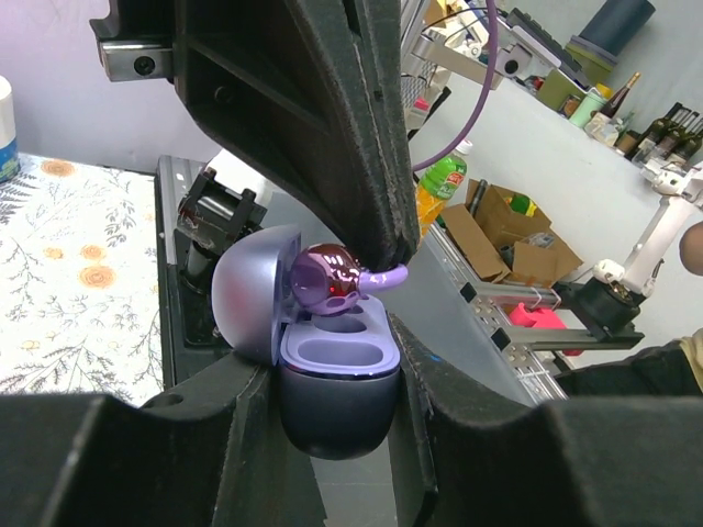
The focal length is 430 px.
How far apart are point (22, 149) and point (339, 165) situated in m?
0.71

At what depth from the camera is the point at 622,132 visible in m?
2.09

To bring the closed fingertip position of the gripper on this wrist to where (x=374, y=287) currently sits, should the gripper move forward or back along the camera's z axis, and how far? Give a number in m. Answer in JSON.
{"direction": "back", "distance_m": 0.048}

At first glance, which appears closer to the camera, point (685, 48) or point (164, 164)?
point (164, 164)

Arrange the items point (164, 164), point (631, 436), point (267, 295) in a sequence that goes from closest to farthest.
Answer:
point (631, 436) < point (267, 295) < point (164, 164)

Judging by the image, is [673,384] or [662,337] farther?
[662,337]

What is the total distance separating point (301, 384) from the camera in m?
0.09

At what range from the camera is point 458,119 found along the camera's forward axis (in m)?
2.79

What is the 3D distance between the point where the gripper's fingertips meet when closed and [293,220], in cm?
60.4

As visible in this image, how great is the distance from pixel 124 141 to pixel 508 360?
2.293ft

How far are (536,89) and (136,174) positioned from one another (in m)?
2.53

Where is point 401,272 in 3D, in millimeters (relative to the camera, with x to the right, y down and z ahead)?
(14, 1, 106)

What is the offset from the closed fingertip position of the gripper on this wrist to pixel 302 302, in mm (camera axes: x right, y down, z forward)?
(-8, -10, -46)

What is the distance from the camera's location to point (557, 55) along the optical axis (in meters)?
0.56

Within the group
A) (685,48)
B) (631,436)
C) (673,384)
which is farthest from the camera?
(685,48)

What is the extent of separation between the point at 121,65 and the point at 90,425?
0.12 metres

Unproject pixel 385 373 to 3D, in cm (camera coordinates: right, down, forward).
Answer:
(0.9, 2.2, 8.9)

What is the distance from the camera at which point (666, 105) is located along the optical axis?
2.01 meters

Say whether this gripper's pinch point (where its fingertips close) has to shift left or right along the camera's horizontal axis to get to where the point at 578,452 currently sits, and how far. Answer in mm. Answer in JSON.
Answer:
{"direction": "right", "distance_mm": 19}

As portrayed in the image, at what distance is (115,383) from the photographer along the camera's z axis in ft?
1.30

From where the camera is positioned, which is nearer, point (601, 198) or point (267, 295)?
point (267, 295)

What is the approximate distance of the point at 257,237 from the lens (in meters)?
0.10

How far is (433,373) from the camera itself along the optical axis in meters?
0.09

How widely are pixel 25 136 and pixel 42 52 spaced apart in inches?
4.98

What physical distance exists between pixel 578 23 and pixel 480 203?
1226mm

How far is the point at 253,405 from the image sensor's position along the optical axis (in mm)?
78

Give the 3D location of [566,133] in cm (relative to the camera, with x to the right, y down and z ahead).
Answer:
(116.8, -70.1, 223.3)
